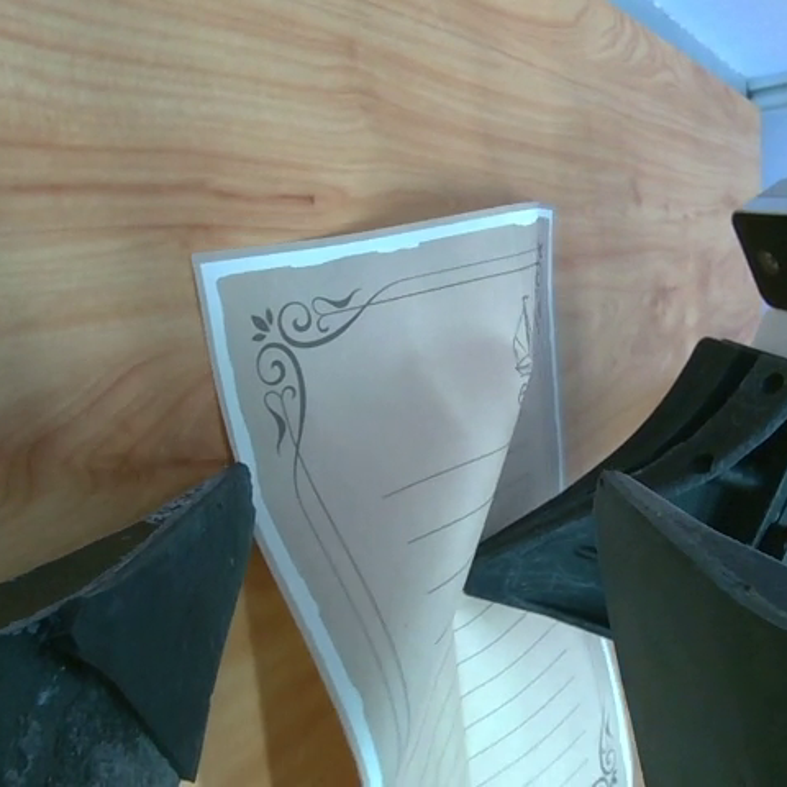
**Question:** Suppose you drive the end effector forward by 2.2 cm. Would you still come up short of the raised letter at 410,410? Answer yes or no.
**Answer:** Yes

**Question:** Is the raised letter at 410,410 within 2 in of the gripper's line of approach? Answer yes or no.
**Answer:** Yes

